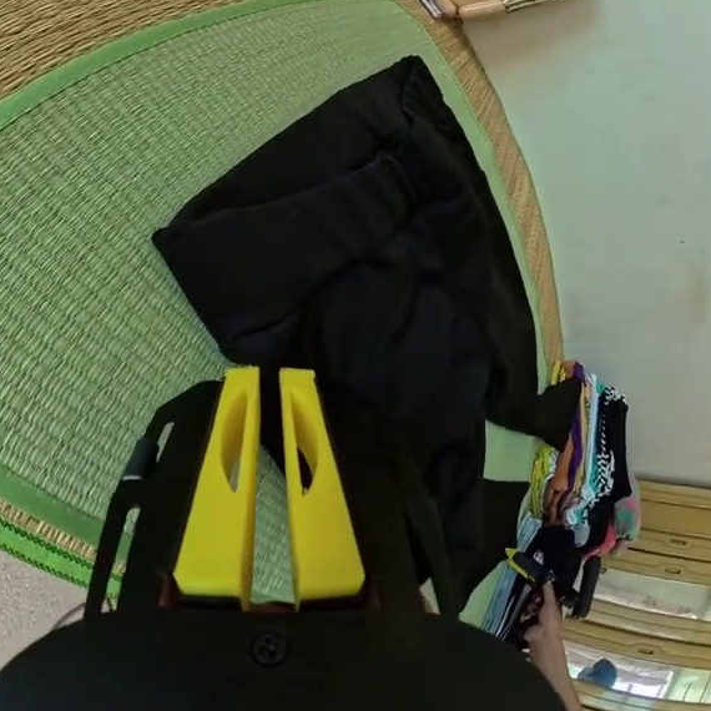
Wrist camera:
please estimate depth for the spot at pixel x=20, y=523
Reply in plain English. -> In camera coordinates, the spot at pixel x=20, y=523 has a depth of 0.114 meters.
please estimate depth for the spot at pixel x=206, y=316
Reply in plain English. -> In camera coordinates, the spot at pixel x=206, y=316 has a depth of 0.209 meters.
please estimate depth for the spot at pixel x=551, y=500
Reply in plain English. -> In camera coordinates, the spot at pixel x=551, y=500 has a depth of 1.172 meters.
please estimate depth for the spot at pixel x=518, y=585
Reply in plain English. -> In camera coordinates, the spot at pixel x=518, y=585 has a depth of 0.995 meters.
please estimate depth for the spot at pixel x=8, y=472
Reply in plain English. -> In camera coordinates, the spot at pixel x=8, y=472 has a depth of 0.112 meters.
